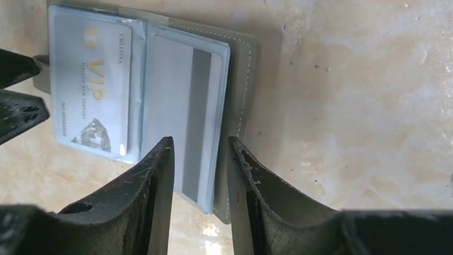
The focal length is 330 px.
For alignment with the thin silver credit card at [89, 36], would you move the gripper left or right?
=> Left
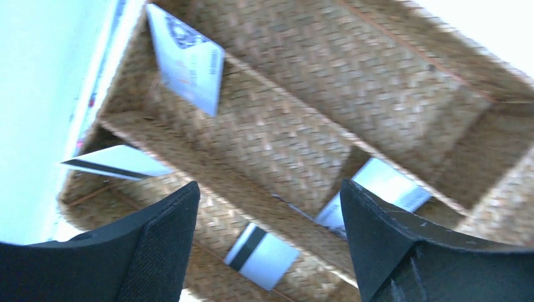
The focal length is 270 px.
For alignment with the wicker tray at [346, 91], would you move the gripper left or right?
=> Right
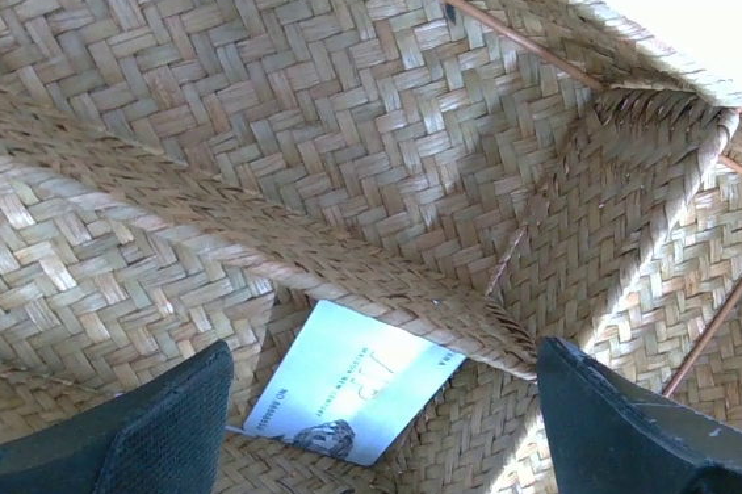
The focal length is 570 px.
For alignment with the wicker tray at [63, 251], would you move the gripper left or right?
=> Left
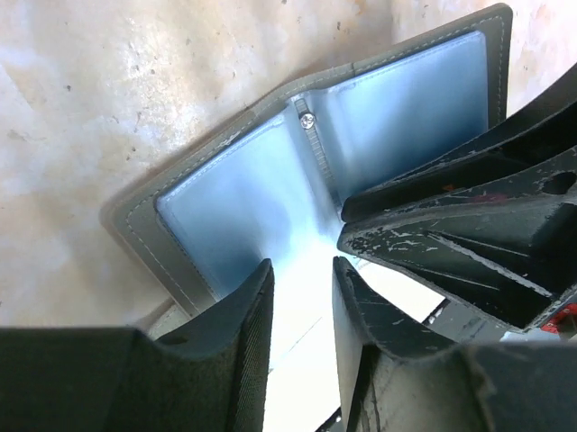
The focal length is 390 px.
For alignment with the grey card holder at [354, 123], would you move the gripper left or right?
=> Right
